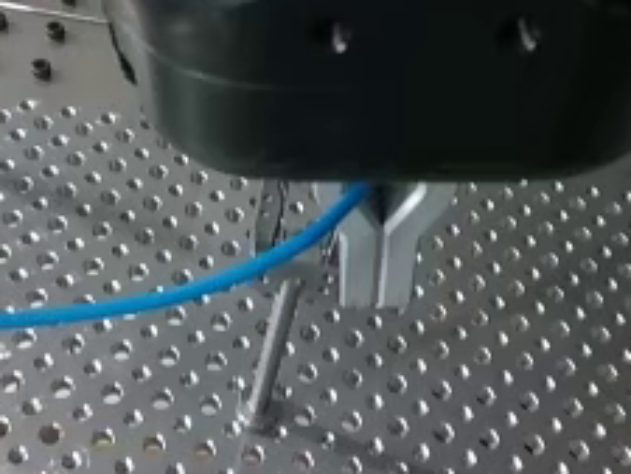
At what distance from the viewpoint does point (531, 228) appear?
17.29 inches

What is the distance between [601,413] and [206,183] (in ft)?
0.70

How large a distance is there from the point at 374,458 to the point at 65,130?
220 mm

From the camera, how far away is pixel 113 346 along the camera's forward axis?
36.2 centimetres

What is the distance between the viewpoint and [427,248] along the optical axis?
42.2 centimetres

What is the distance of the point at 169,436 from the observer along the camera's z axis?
342 mm

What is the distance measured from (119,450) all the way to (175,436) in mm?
22

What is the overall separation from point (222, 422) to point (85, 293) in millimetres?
85

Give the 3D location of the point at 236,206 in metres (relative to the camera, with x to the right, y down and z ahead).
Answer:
(-0.038, -0.015, 0.416)

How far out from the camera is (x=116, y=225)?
1.303ft

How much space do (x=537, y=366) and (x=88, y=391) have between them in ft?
0.65

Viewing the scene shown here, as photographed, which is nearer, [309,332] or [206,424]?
[206,424]

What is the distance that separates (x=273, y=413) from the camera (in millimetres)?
355

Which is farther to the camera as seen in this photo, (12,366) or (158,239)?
(158,239)

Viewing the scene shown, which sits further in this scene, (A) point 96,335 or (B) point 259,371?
(A) point 96,335

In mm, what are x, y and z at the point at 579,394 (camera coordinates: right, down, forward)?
(118, 71, 385)

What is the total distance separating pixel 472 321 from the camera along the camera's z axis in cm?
40.0

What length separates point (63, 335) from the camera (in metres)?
0.36

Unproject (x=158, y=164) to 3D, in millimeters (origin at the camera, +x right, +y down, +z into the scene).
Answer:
(-78, -36, 423)

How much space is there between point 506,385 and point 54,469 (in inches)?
7.65

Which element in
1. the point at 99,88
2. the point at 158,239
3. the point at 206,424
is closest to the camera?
the point at 206,424

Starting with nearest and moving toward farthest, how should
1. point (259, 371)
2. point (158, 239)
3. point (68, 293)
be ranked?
point (259, 371) < point (68, 293) < point (158, 239)

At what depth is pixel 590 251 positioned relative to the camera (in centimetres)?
43.7
